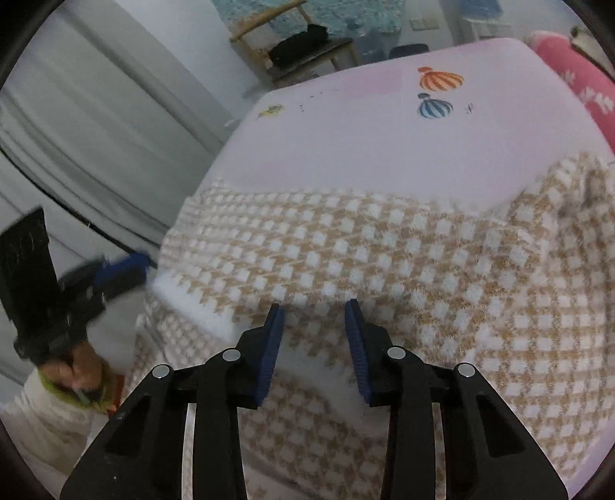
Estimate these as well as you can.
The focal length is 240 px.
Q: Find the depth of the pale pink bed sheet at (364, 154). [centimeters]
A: 20.5cm from the camera.
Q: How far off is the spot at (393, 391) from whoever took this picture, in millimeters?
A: Its depth is about 64mm.
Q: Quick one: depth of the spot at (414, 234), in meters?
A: I'd say 0.123m.
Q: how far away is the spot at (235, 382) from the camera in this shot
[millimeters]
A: Roughly 67mm from the viewpoint.
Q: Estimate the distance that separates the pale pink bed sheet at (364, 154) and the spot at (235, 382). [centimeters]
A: Looks like 20.7cm.
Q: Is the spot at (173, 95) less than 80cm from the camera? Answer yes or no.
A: No.
